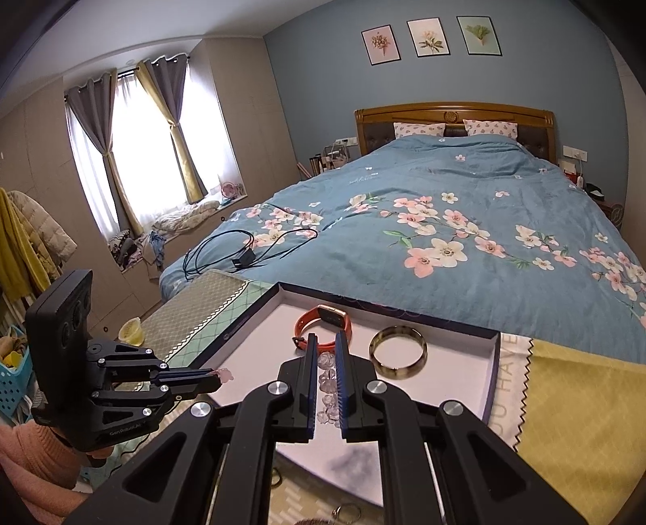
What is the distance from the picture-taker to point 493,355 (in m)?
0.20

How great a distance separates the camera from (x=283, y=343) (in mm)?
298

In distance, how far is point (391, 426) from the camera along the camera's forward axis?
0.06 metres

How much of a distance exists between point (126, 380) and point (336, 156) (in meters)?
2.59

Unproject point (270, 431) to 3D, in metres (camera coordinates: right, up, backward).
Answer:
(-0.016, -0.045, -0.063)

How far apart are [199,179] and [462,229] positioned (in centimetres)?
247.0

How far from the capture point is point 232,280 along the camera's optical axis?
1.498 ft

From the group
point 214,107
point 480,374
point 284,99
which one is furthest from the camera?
point 284,99

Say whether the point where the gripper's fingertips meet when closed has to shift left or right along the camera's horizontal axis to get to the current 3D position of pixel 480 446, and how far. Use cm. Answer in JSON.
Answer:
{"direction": "right", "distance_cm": 4.4}

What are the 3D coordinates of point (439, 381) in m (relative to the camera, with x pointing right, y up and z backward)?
(0.111, -0.098, -0.208)

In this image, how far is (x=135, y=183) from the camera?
1.70 meters

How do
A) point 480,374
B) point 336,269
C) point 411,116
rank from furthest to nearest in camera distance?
point 411,116
point 336,269
point 480,374

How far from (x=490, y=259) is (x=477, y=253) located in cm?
3.3

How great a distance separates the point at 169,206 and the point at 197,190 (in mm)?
339

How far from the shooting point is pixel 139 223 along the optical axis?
5.932 feet

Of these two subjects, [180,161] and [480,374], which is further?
[180,161]

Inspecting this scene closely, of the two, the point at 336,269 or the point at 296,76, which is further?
the point at 296,76

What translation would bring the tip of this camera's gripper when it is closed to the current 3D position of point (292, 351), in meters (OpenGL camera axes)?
(-0.039, -0.048, -0.155)

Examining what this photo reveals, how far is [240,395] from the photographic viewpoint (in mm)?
244

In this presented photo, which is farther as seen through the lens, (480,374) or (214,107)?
(214,107)

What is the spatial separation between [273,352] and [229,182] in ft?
8.44

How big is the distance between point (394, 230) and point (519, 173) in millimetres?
1153

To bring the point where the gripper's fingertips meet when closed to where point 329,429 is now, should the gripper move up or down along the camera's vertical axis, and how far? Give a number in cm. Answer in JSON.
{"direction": "down", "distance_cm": 9.9}

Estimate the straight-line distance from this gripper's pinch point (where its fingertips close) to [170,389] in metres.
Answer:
0.13

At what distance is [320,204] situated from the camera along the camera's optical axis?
104.7 centimetres

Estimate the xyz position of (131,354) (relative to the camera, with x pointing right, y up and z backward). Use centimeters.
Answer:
(-17.4, -6.7, -16.7)

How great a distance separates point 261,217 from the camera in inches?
40.97
